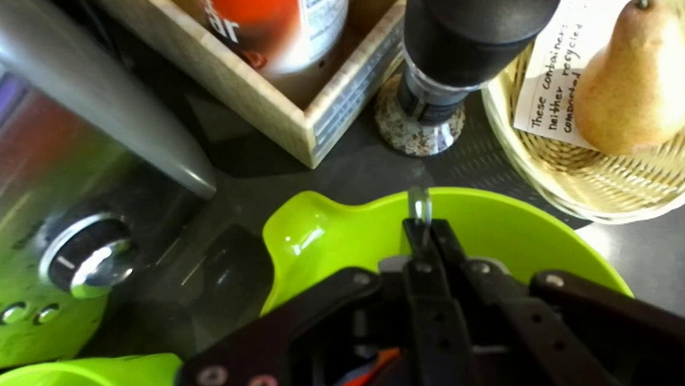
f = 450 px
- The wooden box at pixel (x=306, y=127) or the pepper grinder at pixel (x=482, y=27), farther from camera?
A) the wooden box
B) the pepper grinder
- A
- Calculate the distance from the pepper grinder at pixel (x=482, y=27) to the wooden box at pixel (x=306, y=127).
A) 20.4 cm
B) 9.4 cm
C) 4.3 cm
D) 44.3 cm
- B
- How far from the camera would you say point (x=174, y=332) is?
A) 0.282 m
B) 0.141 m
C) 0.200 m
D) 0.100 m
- A
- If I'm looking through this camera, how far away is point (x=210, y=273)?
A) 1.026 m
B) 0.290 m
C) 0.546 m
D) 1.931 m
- B
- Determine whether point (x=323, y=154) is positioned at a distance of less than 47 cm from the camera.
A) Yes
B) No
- A
